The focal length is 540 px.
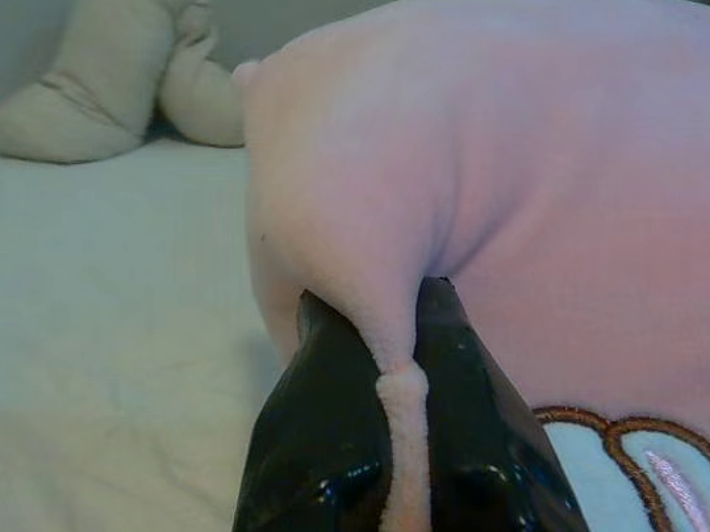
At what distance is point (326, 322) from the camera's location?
0.07m

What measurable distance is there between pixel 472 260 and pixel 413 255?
34 millimetres

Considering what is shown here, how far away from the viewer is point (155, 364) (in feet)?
1.50

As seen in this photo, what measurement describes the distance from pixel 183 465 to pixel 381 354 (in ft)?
1.14

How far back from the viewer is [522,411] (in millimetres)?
65

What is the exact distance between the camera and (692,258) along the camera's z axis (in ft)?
0.37

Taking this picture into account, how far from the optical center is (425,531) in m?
0.06

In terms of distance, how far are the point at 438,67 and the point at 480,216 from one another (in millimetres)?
39

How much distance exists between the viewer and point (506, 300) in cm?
10.9

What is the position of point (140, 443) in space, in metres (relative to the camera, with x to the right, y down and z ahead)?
(-0.153, 0.126, 0.380)

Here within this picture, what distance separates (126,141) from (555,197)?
927mm

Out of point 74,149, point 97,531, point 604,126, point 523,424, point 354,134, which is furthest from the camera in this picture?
point 74,149

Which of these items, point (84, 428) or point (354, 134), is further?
point (84, 428)

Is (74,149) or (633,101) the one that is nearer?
(633,101)

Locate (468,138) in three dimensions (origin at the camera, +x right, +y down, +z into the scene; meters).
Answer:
(0.023, -0.026, 0.110)

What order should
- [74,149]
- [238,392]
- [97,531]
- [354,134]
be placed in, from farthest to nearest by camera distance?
1. [74,149]
2. [238,392]
3. [97,531]
4. [354,134]

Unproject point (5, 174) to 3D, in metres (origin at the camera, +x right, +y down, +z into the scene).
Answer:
(-0.543, -0.143, 0.814)

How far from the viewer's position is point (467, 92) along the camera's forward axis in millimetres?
119

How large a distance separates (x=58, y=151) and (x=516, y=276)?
93.0 cm

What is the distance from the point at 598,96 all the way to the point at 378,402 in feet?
0.36

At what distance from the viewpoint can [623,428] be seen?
0.10m

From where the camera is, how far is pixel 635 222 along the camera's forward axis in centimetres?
11.6
